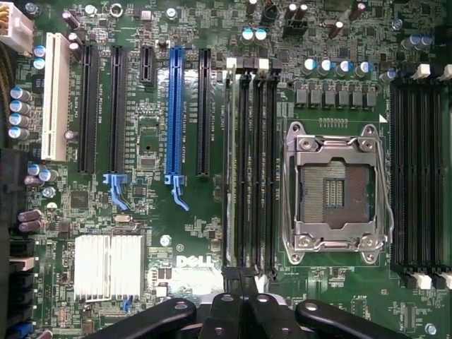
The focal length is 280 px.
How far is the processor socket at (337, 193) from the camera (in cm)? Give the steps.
True size ≈ 8.4 cm
Edges: (337, 136), (337, 251)
Size in pixels = 251 - 136 = 115 px
Depth = focal length · true size / size in pixels = 280 · 8.4 / 115 = 20.5 cm
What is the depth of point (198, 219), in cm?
20.1
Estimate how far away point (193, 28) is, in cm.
20.6
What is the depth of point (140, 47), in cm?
20.5
